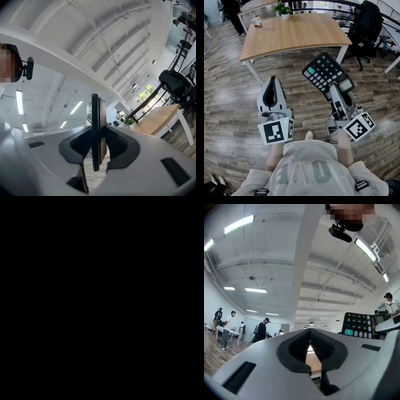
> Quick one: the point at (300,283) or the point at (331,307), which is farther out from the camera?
the point at (331,307)
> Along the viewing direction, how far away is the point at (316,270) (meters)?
2.08 meters
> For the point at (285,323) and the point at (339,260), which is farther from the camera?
the point at (285,323)
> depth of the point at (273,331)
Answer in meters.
5.29 meters
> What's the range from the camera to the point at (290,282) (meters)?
3.06 meters
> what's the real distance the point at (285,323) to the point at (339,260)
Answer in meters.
6.67 meters
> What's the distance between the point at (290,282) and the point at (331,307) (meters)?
4.79 meters
